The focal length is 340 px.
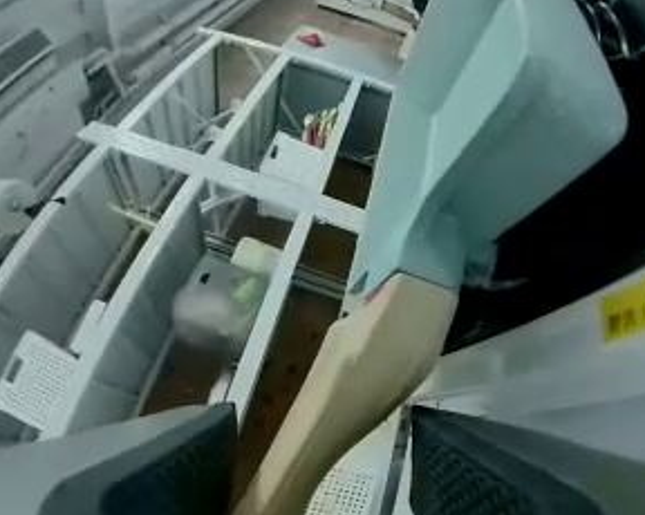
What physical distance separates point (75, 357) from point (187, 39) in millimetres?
2408

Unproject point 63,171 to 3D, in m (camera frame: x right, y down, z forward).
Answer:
(-1.449, -0.468, 1.584)

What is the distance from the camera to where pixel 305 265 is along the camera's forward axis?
70.56 inches

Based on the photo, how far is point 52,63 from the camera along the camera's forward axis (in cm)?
135.6

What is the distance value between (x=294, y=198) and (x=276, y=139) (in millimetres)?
333

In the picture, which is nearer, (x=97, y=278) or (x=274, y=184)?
(x=274, y=184)

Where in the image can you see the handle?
(330, 395)

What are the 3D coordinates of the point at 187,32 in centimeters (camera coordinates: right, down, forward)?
(-105.2, -173.5, 220.1)

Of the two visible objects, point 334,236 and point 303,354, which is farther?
point 334,236

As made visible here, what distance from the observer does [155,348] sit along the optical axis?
126.6 centimetres

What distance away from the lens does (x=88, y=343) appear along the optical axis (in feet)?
2.638

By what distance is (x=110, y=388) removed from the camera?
949mm

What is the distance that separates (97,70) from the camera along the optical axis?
162.6 centimetres

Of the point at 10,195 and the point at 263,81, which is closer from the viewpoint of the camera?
the point at 10,195

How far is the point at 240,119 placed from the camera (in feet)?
4.323

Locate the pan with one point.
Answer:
(498, 104)

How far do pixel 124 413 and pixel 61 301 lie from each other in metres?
0.512

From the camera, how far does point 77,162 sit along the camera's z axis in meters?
1.668

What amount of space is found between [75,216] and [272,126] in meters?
1.236
